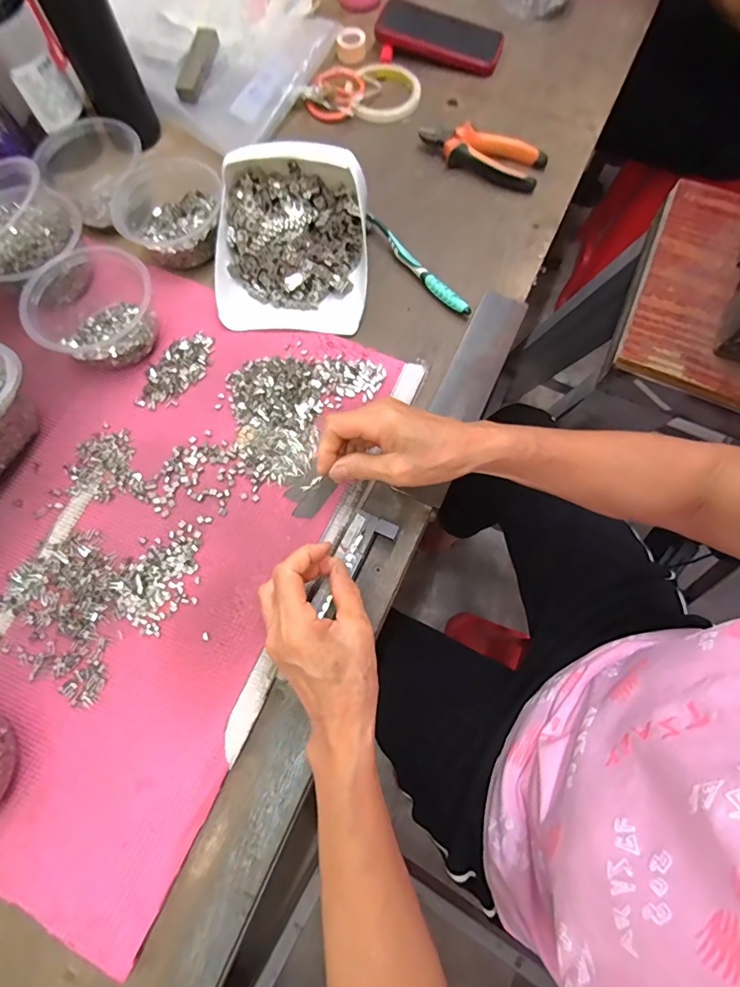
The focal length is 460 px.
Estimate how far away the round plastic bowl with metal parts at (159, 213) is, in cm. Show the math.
Opposite edges: (173, 157), (174, 271)
Actual span parallel to the image plane ≈ 12.3 cm
Apparent span = sqrt((174 - 173)^2 + (271 - 157)^2) = 114 px
Distance = focal length * actual span / apparent span = 460 * 12.3 / 114 = 49.6 cm
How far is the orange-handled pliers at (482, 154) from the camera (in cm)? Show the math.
Opposite edges: (418, 134), (536, 178)
Actual span parallel to the image plane ≈ 14.9 cm
Apparent span = sqrt((536 - 418)^2 + (178 - 134)^2) = 126 px
Distance = focal length * actual span / apparent span = 460 * 14.9 / 126 = 54.4 cm
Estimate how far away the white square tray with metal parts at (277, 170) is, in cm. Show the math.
Opposite edges: (291, 141), (291, 329)
Actual span parallel to the image plane ≈ 19.2 cm
Apparent span = 329 - 141 = 188 px
Distance = focal length * actual span / apparent span = 460 * 19.2 / 188 = 47.0 cm
